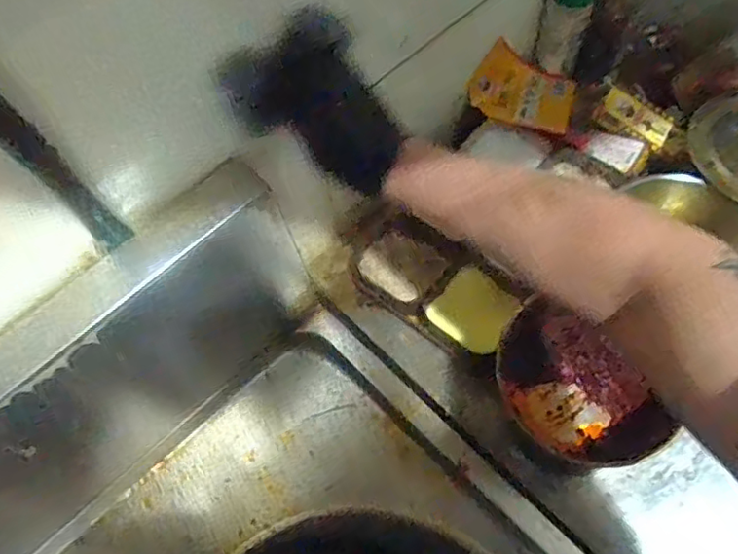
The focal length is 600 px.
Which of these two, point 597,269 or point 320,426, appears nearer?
point 597,269

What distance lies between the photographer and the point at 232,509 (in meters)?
0.704

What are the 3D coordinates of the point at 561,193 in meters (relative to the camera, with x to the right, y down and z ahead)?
(0.131, -0.057, 0.405)

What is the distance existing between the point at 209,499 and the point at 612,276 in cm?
54.2

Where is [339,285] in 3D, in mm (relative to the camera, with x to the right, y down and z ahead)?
(-37, 11, 784)

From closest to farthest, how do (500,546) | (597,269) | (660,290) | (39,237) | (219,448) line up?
1. (660,290)
2. (597,269)
3. (39,237)
4. (500,546)
5. (219,448)

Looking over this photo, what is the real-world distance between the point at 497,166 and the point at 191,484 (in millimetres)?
563

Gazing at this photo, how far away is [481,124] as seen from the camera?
82.9cm

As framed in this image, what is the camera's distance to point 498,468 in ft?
2.182

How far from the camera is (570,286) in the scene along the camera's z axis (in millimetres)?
396

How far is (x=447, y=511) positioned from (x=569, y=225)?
0.415 m

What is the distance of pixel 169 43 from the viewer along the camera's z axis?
519 mm

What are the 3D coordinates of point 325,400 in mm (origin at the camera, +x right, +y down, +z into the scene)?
(-53, 154, 752)

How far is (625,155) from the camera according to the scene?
773mm

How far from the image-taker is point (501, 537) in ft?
2.132

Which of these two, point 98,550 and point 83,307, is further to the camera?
point 98,550

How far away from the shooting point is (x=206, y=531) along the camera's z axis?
69.3 centimetres

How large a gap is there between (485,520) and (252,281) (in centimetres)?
40.7

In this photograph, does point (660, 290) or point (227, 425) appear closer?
point (660, 290)

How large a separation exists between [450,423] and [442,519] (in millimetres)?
107

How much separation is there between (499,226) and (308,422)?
0.420 meters

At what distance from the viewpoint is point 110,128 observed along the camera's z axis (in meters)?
0.522

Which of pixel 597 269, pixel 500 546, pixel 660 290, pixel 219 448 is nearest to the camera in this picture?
pixel 660 290
